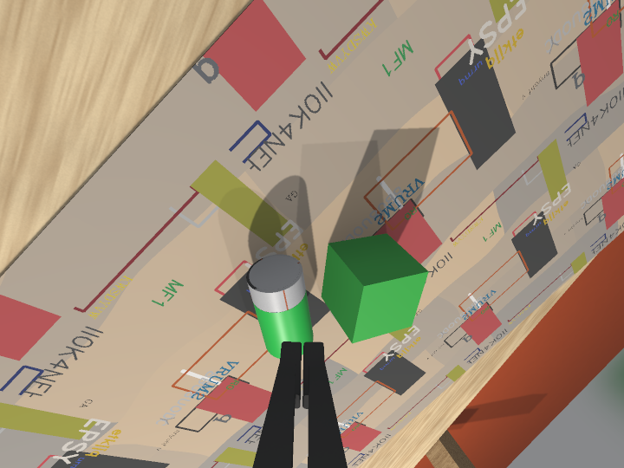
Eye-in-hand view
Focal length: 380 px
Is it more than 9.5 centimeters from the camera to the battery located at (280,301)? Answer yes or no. Yes
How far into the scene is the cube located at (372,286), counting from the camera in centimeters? Roughly 21.4 centimeters
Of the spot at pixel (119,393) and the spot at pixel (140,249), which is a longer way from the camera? The spot at pixel (119,393)
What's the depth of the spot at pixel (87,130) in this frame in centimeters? Roughly 15.9 centimeters
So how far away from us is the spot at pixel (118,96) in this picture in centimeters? Roughly 15.7 centimeters
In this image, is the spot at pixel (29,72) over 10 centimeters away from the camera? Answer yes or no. Yes
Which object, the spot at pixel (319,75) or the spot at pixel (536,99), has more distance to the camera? The spot at pixel (536,99)
